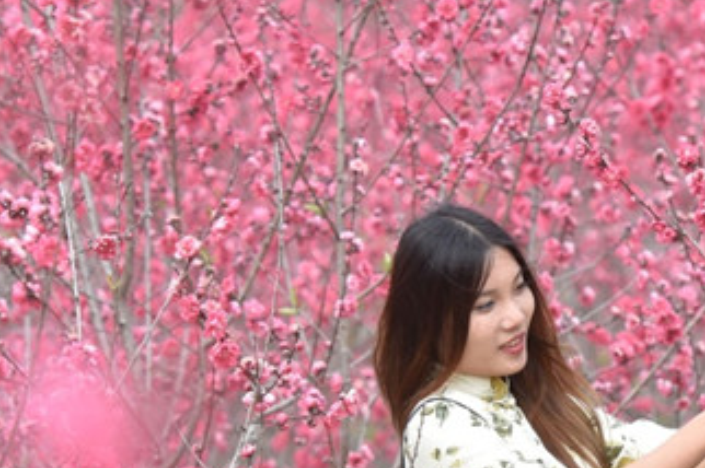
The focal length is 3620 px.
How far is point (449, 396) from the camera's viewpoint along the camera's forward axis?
6.44 meters

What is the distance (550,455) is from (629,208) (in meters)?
7.35

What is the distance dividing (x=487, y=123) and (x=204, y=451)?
132 centimetres

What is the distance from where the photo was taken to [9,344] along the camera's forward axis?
10.5m

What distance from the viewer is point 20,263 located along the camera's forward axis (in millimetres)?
7668

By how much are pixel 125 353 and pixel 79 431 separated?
1.83 metres

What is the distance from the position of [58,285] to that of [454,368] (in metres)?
4.55

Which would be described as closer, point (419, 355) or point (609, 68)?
point (419, 355)

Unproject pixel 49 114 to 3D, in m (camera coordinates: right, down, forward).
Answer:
(-0.79, -0.31, 9.39)

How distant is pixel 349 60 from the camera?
10.1 metres

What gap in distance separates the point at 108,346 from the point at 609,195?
15.3ft

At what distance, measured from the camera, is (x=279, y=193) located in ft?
28.7

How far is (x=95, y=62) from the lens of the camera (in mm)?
11738

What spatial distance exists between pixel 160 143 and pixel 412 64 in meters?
0.78

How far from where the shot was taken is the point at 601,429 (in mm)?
6859

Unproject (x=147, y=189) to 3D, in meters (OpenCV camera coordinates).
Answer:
(-0.56, -0.12, 9.97)

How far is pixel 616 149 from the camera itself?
13493mm

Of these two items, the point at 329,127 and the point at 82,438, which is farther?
the point at 329,127

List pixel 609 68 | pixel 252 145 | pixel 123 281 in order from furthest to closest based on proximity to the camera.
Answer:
pixel 609 68, pixel 252 145, pixel 123 281

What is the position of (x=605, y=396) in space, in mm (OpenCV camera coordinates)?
(779, 503, 11143)

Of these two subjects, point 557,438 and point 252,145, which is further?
point 252,145

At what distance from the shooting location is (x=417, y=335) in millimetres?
6586

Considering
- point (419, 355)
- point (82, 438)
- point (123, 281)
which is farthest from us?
point (123, 281)
